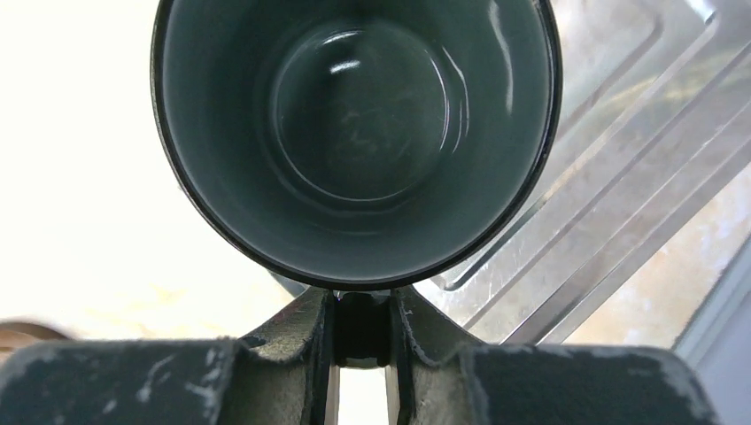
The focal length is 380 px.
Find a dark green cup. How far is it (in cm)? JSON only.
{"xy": [358, 112], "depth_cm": 15.3}
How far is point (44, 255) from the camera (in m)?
0.234
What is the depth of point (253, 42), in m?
0.130
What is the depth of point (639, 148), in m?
0.223
